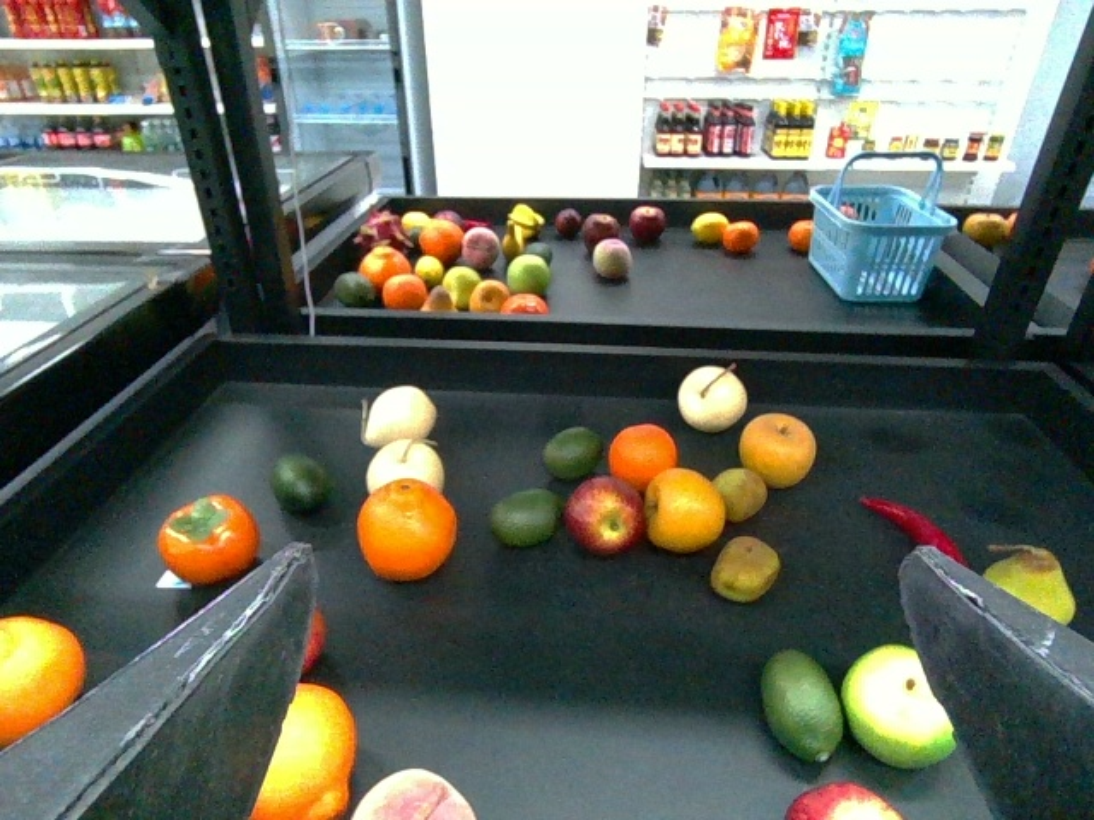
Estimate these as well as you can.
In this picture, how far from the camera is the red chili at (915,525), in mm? About 736 millimetres from the camera.
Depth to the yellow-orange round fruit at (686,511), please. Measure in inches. Roughly 27 inches.
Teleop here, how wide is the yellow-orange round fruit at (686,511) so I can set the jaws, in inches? It measures about 3 inches.
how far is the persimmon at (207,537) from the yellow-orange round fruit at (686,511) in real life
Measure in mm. Around 467 millimetres.
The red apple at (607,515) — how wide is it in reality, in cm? Around 8 centimetres across.
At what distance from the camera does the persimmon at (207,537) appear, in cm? Looks like 64 centimetres.
